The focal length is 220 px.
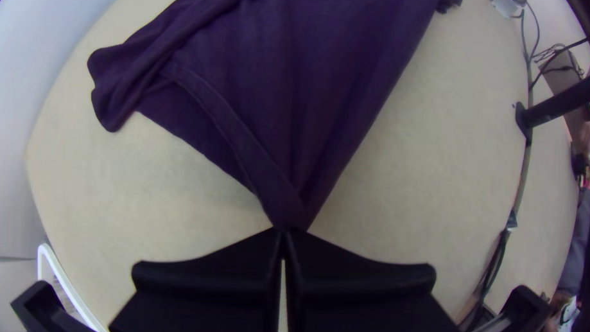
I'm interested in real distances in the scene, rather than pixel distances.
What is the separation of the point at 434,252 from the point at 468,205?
0.061 metres

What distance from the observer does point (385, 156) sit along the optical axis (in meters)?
0.183

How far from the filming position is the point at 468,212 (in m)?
0.172

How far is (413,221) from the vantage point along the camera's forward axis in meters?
0.173

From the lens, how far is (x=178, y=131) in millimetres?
190

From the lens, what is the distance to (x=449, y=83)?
19.5cm

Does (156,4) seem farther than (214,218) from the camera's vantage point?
Yes

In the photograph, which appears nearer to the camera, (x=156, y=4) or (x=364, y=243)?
(x=364, y=243)

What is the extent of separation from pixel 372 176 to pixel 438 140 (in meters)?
0.083

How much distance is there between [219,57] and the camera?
19.3cm

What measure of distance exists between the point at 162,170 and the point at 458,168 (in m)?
0.291

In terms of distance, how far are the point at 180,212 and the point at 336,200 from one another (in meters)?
0.139

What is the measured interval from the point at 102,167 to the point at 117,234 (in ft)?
0.270

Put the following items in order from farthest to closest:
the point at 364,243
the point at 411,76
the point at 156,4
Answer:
1. the point at 156,4
2. the point at 411,76
3. the point at 364,243

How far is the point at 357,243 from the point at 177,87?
0.733 ft

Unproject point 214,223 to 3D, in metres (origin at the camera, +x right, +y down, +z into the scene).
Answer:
(-0.069, 0.050, 0.177)

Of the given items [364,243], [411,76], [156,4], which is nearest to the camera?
[364,243]

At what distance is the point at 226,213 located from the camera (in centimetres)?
17.8

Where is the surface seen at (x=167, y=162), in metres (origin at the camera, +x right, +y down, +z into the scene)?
(-0.121, -0.004, 0.187)

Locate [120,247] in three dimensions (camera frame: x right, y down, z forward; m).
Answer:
(-0.189, 0.088, 0.173)

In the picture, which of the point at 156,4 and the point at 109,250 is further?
the point at 156,4

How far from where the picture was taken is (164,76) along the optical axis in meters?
0.190

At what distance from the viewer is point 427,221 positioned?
173mm
